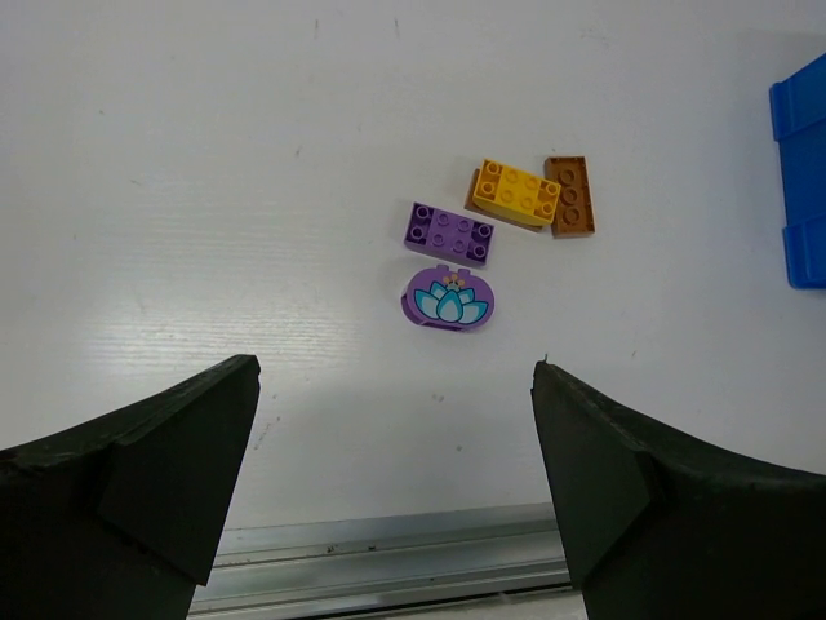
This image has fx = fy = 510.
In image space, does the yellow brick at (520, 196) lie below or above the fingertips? Above
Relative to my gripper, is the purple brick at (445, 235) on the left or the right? Right
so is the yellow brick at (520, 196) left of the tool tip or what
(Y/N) N
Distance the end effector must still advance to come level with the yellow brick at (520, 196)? About 22.3 centimetres
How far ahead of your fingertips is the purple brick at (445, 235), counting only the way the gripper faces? About 19.9 centimetres
